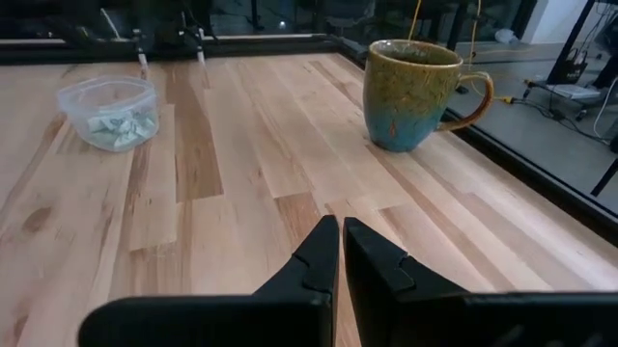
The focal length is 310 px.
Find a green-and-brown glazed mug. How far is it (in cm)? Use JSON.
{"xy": [412, 75], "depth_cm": 31.4}
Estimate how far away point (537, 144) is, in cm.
226.4
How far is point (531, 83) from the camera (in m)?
3.100
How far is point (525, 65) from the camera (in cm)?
377.1
